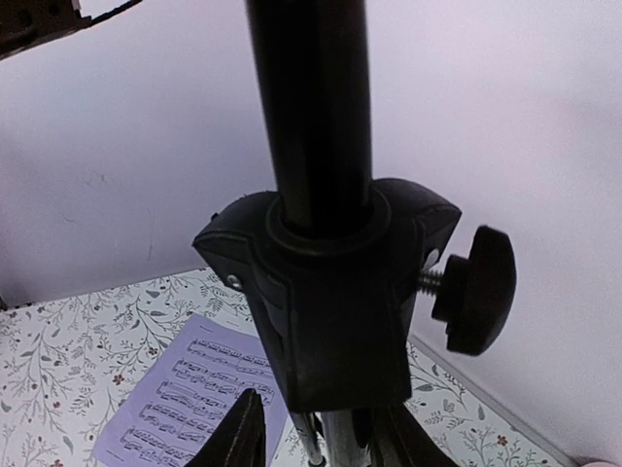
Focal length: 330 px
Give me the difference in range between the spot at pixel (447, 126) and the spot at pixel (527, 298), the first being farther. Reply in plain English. by 7.0 centimetres
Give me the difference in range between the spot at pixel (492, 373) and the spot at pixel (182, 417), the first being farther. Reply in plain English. by 8.5 centimetres
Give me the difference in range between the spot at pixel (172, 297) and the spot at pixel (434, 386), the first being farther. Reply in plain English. by 12.3 centimetres
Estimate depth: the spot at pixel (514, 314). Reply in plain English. It's 41.1 centimetres away.
